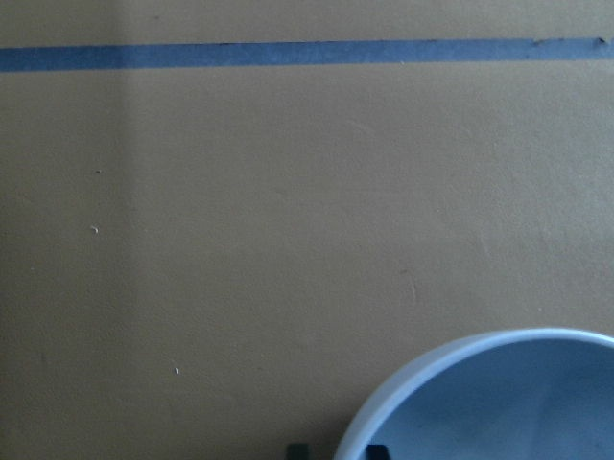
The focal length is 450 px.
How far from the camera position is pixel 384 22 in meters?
0.19

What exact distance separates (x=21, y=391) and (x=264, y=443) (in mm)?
95

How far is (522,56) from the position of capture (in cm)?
19.2

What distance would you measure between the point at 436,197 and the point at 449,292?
3.9 cm

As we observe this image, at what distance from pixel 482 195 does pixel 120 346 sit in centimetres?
15.7

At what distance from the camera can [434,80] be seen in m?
0.19

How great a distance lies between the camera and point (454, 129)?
0.615ft

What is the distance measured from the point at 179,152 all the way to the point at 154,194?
0.063 feet

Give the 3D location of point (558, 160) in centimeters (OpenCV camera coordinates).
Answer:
(10.7, -3.1, 19.0)

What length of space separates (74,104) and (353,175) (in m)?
0.12

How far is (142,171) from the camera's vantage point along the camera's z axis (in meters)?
0.18

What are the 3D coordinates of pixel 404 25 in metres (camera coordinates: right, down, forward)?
(0.041, -0.088, 0.189)

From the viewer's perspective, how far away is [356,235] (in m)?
0.18

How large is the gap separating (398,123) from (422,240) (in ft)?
0.16

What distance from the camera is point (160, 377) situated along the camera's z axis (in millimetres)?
173

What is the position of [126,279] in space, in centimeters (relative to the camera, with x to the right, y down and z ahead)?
(-7.1, 1.8, 17.4)

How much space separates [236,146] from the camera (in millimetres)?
181

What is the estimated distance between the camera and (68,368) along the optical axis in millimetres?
171

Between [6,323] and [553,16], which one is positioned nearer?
[6,323]
